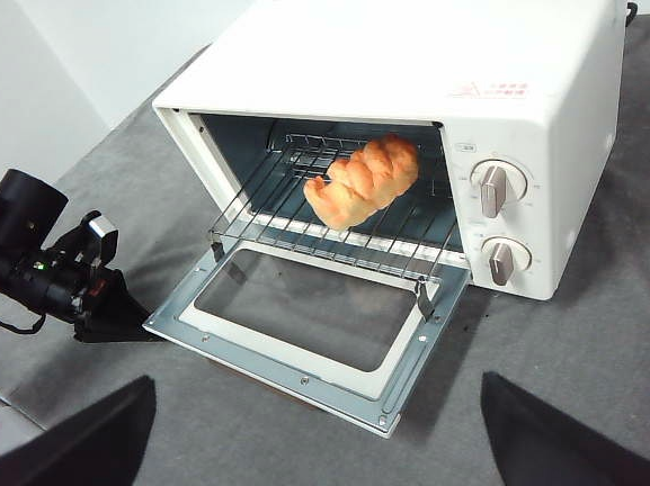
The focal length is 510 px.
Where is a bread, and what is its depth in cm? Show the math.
Pixel: (380, 171)
Endpoints: (316, 212), (416, 148)
Size in pixels = sqrt((416 - 316)^2 + (212 - 148)^2) = 119 px
Actual size ≈ 10.4 cm
Depth = focal length * actual size / size in pixels = 510 * 10.4 / 119 = 44.6 cm
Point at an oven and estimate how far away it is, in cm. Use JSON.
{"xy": [329, 315], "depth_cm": 51.0}
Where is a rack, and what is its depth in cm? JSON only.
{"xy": [397, 244], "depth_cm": 47.5}
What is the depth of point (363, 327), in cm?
48.7
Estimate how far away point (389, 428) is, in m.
0.372
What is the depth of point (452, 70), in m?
0.349
